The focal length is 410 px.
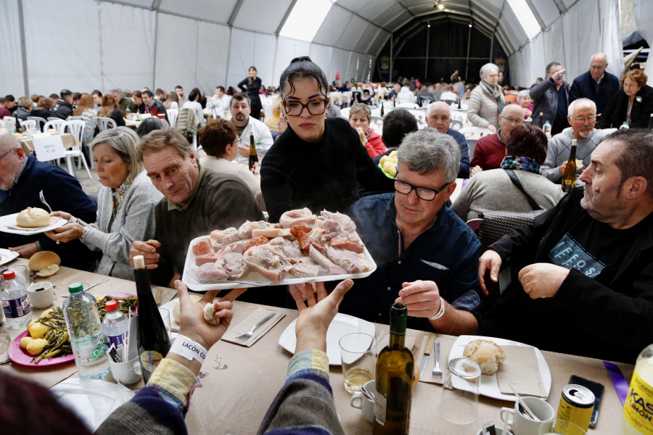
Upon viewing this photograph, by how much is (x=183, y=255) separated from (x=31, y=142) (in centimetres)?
598

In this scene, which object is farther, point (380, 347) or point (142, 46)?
point (142, 46)

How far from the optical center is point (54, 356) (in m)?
1.50

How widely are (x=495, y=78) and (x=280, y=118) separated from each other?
3093mm

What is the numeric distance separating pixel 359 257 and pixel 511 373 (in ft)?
2.10

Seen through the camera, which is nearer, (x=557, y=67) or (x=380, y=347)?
(x=380, y=347)

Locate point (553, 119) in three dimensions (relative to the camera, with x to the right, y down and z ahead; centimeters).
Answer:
(360, -155, 649)

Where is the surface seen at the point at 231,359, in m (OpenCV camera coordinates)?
(-0.34, 0.51, 1.47)

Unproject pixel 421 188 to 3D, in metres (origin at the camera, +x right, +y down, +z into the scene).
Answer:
(0.42, -0.13, 1.82)

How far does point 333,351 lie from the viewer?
4.84ft

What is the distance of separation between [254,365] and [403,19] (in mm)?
31985

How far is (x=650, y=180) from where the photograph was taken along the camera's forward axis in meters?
1.64

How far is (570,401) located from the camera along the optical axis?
42.8 inches

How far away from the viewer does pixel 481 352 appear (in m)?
1.38

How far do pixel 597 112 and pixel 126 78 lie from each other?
11.2 m

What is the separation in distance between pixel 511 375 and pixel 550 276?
430 millimetres

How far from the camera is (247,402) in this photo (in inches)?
50.4

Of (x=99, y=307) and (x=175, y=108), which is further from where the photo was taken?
(x=175, y=108)

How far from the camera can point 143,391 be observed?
902 mm

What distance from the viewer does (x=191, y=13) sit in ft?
41.6

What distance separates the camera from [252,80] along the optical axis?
10.7 meters

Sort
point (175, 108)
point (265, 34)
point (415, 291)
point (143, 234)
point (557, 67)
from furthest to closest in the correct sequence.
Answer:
point (265, 34), point (175, 108), point (557, 67), point (143, 234), point (415, 291)

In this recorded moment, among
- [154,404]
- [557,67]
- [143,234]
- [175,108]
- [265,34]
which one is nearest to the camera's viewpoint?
[154,404]
